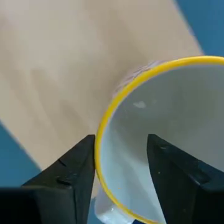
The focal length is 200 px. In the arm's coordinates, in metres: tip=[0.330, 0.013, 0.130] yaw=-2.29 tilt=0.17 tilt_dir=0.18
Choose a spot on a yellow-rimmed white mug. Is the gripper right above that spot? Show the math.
Yellow-rimmed white mug: at (202, 143)
Going straight down, the gripper lands at: (130, 109)
Error right in the picture ≈ 0.048 m
Error up in the picture ≈ -0.007 m
Picture right, in the arm's axes = (cos(yaw), sin(yaw)) = (cos(-2.29), sin(-2.29)) = (-0.659, -0.752)
Picture up, in the arm's axes = (-sin(yaw), cos(yaw)) = (0.752, -0.659)
Move = error right × picture right + error up × picture up = 0.048 × (-0.659, -0.752) + (-0.007) × (0.752, -0.659) = (-0.037, -0.031) m
New position = tip + move = (0.330, 0.013) + (-0.037, -0.031) = (0.293, -0.018) m
Length of the move = √((-0.037)² + (-0.031)²) = 0.048 m
Lined up (within 0.02 m)? 0.048 ≥ 0.02, so no
